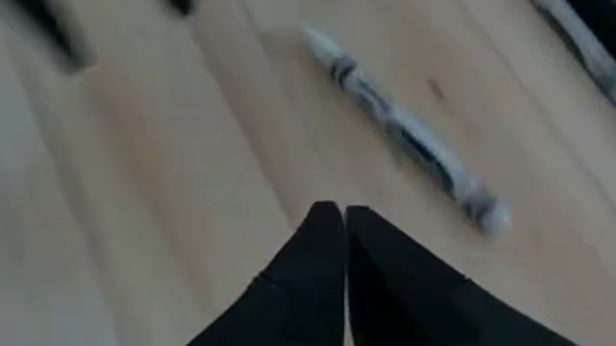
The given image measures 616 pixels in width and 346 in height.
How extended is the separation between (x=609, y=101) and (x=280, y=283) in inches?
6.83

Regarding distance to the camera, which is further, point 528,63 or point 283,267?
point 528,63

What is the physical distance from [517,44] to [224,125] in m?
0.11

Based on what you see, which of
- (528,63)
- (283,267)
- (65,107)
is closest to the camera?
(283,267)

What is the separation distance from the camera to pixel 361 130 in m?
0.19

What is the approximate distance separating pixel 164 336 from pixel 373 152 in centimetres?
8.2

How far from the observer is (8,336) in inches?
6.15

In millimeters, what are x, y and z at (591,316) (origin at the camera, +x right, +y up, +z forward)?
(82, -41, 175)

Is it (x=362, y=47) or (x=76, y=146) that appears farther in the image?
(x=362, y=47)

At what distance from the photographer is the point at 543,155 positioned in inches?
7.61

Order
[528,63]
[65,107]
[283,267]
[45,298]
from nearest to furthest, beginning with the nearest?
[283,267], [45,298], [65,107], [528,63]

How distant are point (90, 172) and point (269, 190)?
5.4 centimetres

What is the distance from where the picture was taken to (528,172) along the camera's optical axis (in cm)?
19.0

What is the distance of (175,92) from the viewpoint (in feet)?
0.62

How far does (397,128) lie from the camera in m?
0.19

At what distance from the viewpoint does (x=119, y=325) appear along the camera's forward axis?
16.0 cm

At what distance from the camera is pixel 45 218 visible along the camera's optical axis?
16.9cm

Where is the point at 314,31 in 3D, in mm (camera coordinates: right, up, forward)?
(2, 49, 200)

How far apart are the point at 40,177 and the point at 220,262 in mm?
60

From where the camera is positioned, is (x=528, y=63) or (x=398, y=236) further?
(x=528, y=63)

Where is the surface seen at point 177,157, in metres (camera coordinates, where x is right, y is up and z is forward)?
(-0.040, 0.005, 0.180)

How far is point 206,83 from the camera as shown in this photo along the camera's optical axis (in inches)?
7.51
